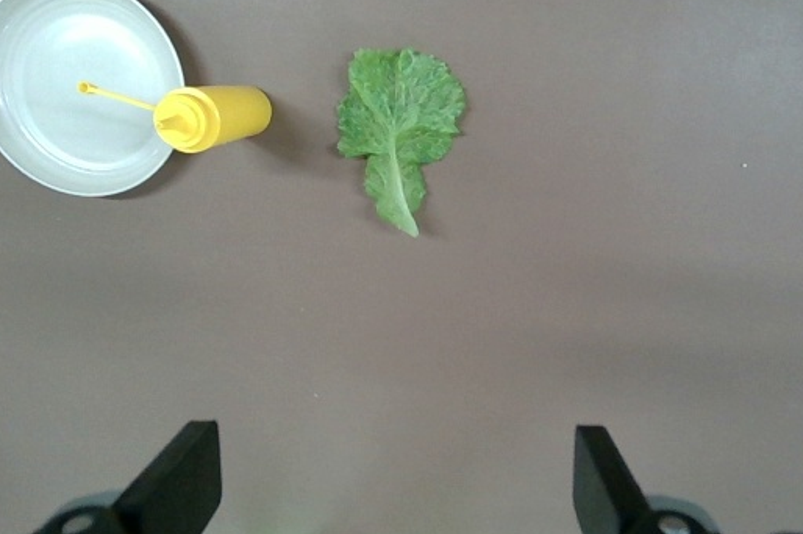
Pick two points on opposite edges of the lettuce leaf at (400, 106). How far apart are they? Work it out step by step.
Real span ≈ 13.6 cm
Endpoints: (367, 190), (422, 54)
Apparent span = √((422 − 367)² + (190 − 54)²) = 147 px
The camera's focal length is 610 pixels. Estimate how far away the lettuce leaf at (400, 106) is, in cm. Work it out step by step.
Depth = focal length × real span / apparent span = 610 × 13.6 / 147 = 56.4 cm
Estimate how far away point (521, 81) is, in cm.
56.5
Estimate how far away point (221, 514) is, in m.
0.669
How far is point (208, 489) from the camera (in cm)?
14.3
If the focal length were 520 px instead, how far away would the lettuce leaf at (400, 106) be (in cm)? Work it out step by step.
Depth = focal length × real span / apparent span = 520 × 13.6 / 147 = 48.1 cm
